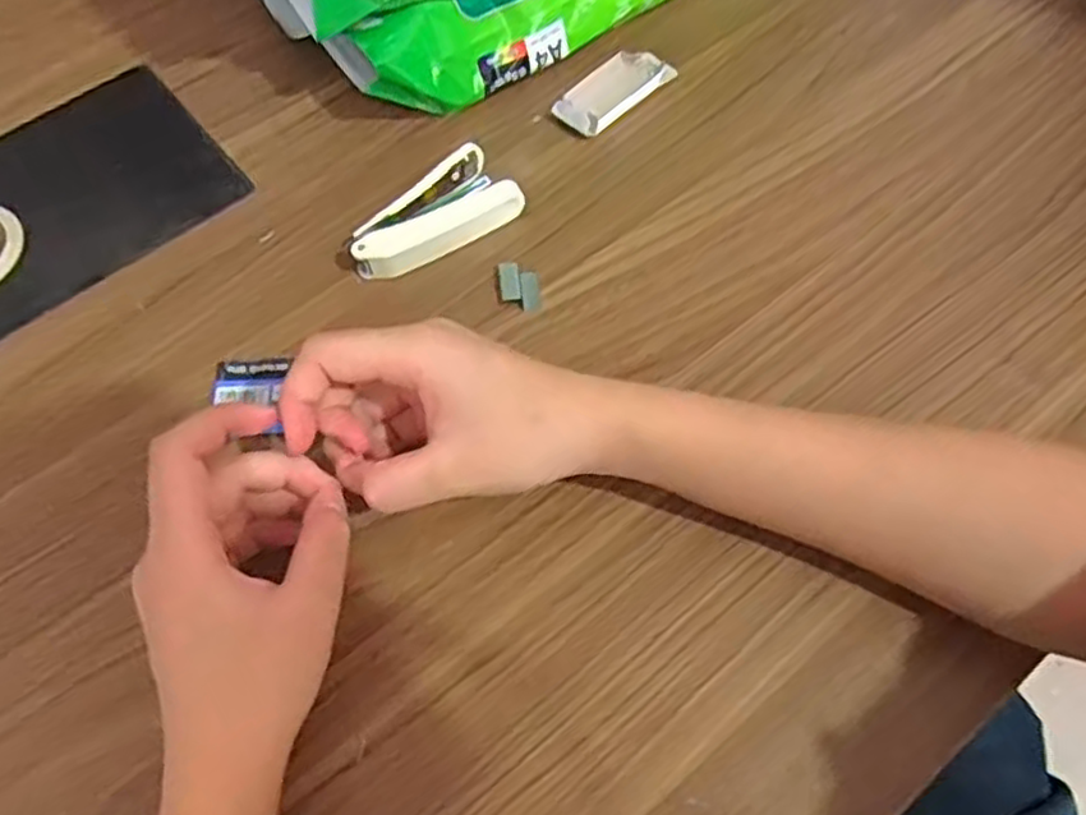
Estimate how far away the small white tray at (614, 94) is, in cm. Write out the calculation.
Edges: (564, 124), (656, 56)
Physical size ≈ 6.6 cm
Apparent size = √((656 − 564)² + (124 − 56)²) = 114 px
Focal length ≈ 820 px
Depth = focal length × physical size / apparent size = 820 × 6.6 / 114 = 47.5 cm
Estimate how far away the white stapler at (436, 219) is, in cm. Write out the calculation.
Edges: (362, 278), (511, 179)
Physical size ≈ 9.3 cm
Apparent size = √((511 − 362)² + (278 − 179)²) = 179 px
Depth = focal length × physical size / apparent size = 820 × 9.3 / 179 = 42.6 cm
